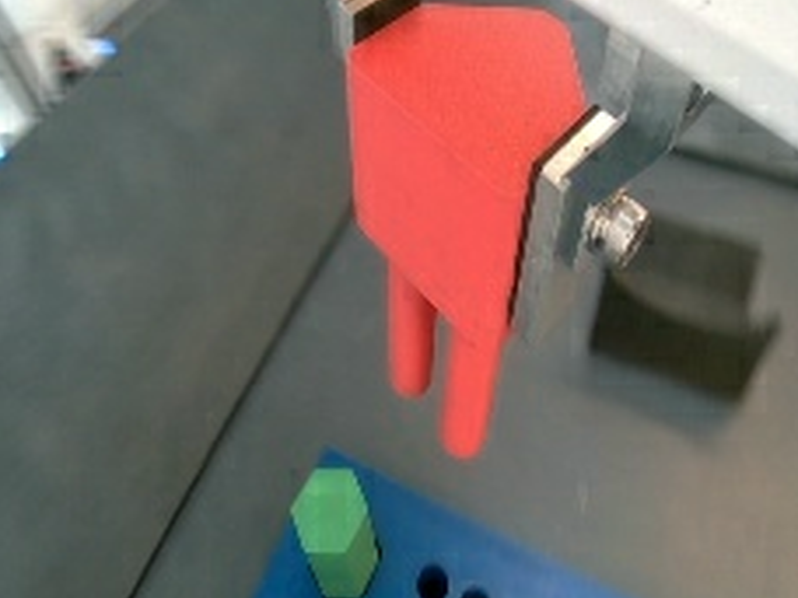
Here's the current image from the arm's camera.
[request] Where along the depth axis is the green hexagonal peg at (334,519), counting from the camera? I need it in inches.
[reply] 11 inches.
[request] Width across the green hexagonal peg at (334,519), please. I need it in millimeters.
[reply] 34 millimeters.
